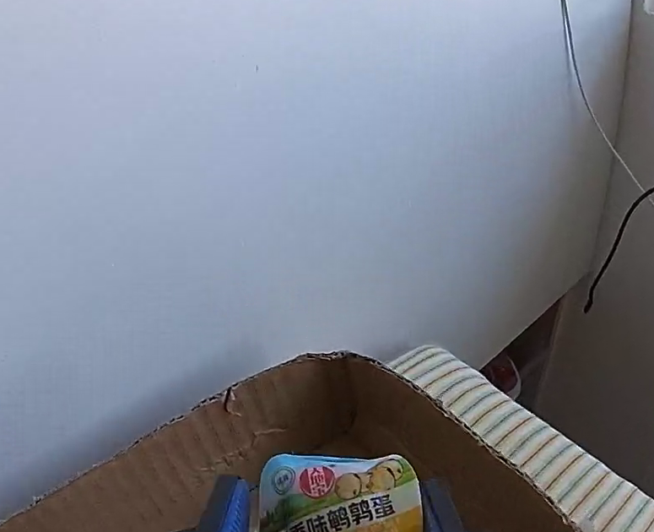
Query: Give the depth of the white wall panel at (152, 81) relative to the camera. Use a full sentence.
Result: The white wall panel at (152, 81) has a depth from the camera of 17.0 cm.
Query: Figure out whether the surface at (401, 230) or the surface at (278, 19) is nearer the camera. Use a full sentence.
Result: Out of the surface at (278, 19) and the surface at (401, 230), closest to the camera is the surface at (278, 19).
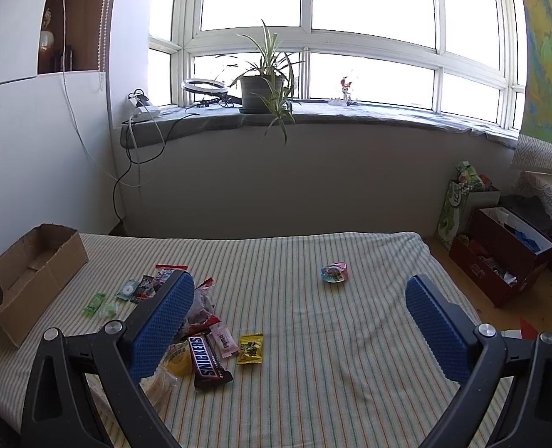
Query: Give the depth of the small yellow packet at (250, 349) relative to the camera. Use a full sentence.
Result: The small yellow packet at (250, 349) has a depth from the camera of 25.9 cm.
Query: Figure out whether the surface at (321, 36) or the striped bed cover at (338, 396) is nearer the camera. Use a full sentence.
Result: Out of the striped bed cover at (338, 396) and the surface at (321, 36), closest to the camera is the striped bed cover at (338, 396).
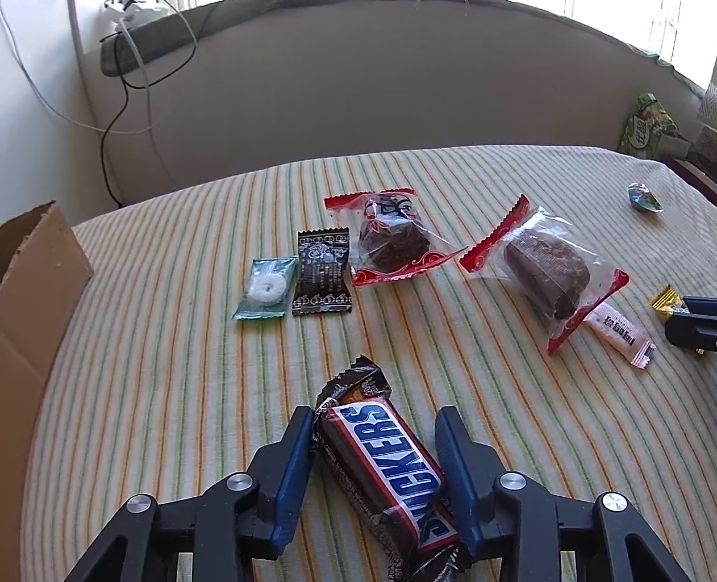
Query: Give the depth of the striped tablecloth at (183, 403) relative to the camera. Use a full sentence.
Result: The striped tablecloth at (183, 403) has a depth from the camera of 13.1 cm.
Query: Figure out whether the surface at (525, 94) or the surface at (163, 435) is nearer the camera. Use a full sentence.
Result: Out of the surface at (163, 435) and the surface at (525, 94), closest to the camera is the surface at (163, 435).
